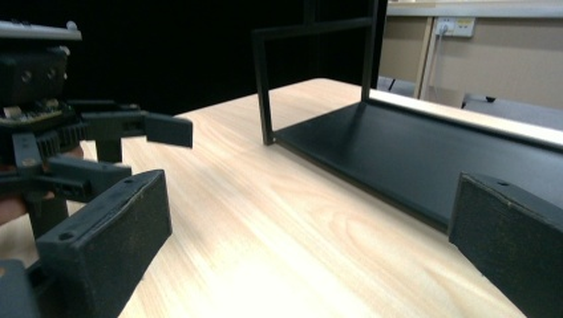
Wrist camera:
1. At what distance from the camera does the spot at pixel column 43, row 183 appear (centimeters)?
about 15.7 cm
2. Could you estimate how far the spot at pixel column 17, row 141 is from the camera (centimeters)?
about 16.4 cm
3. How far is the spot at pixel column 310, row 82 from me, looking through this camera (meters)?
about 0.600 m
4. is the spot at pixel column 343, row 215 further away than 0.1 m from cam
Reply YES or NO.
YES
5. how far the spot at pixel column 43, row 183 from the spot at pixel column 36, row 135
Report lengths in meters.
about 0.042 m
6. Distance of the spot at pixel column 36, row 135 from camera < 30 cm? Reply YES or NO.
YES
